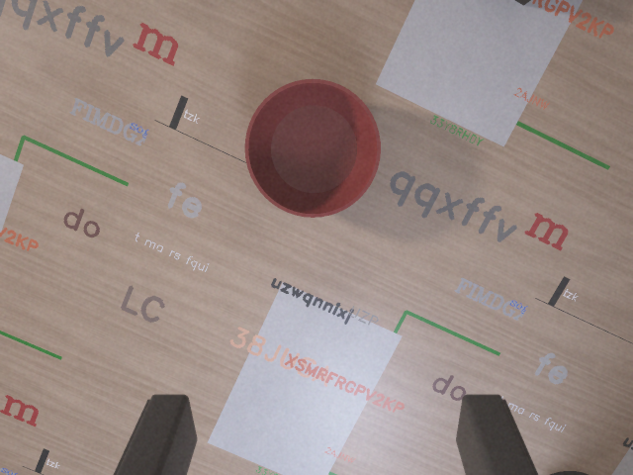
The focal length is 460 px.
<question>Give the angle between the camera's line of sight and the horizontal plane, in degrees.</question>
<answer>79</answer>
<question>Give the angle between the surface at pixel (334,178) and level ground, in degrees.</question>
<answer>0</answer>
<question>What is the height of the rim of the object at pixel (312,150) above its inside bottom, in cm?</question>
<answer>3.9</answer>
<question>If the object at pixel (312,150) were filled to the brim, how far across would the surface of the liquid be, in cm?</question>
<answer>9.9</answer>
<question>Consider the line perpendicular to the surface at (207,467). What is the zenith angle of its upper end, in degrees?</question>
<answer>0</answer>
